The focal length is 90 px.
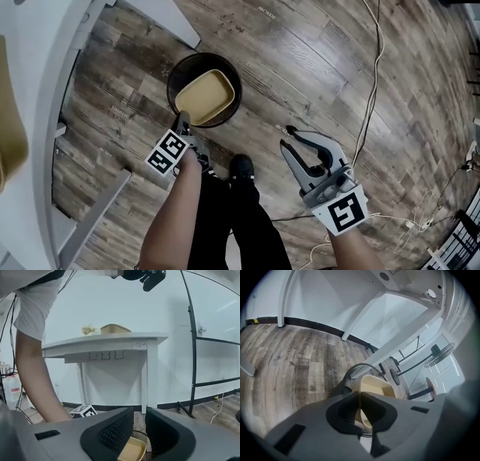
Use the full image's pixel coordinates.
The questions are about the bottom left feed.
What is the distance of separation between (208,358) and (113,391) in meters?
1.327

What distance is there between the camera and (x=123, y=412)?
3.80 inches

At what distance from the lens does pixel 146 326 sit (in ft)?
2.980

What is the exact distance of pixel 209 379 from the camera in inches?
30.15

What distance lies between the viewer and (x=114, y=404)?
3.425 feet

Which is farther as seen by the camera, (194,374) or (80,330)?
(80,330)

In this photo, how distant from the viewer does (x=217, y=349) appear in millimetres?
705

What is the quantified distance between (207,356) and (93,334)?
1.483 metres

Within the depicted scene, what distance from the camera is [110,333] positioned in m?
0.381

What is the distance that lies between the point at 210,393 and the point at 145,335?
4.488 ft

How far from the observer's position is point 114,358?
0.633m

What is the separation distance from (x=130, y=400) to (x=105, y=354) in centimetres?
66.6

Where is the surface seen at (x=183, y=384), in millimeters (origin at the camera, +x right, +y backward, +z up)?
(773, -859, -246)

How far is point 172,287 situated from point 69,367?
1.816 metres

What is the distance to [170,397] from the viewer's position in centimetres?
90.3

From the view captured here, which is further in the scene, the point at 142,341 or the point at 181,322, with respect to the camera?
the point at 181,322

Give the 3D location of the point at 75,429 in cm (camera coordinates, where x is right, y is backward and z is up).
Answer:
(-3.7, -5.7, -4.9)

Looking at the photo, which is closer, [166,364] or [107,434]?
[107,434]

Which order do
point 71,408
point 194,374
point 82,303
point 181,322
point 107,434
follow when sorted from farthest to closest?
point 71,408 → point 82,303 → point 181,322 → point 194,374 → point 107,434

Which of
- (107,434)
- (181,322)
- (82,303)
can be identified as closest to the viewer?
(107,434)

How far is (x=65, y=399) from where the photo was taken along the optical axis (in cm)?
122.2

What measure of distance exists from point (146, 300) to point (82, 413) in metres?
1.241

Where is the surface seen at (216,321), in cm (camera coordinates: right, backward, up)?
(94.3, -45.8, 47.0)
